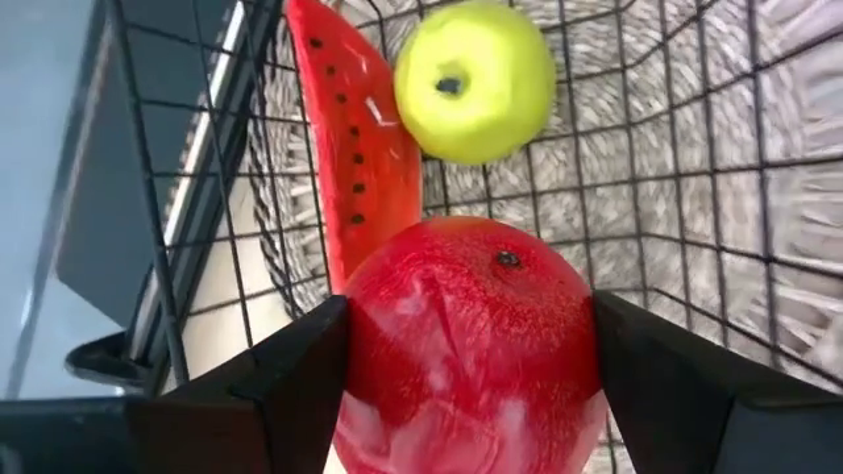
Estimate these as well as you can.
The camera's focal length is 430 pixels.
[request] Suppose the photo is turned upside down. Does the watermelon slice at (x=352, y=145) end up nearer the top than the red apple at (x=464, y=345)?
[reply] No
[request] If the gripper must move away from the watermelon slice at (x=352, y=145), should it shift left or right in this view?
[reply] Right
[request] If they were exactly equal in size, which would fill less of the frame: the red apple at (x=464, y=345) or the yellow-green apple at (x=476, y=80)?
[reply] The yellow-green apple
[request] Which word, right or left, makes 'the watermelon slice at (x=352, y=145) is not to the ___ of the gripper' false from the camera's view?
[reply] Left
